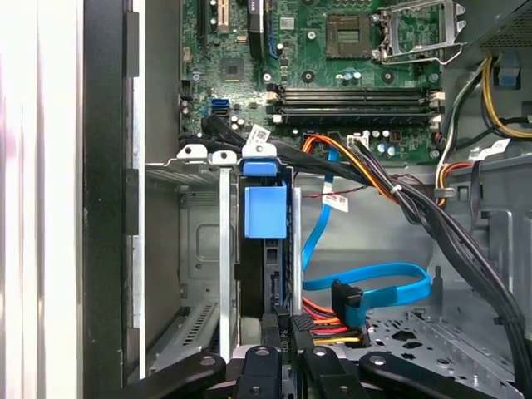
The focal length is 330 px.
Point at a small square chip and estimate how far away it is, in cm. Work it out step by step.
Pixel: (231, 66)
Endpoints: (220, 69), (243, 69)
Span in the image = 243 - 220 = 23 px
Actual span ≈ 2.1 cm
Depth = focal length · actual span / span in the image = 330 · 2.1 / 23 = 30.1 cm
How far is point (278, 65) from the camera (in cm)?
30.9
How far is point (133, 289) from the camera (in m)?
0.157
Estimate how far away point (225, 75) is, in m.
0.308
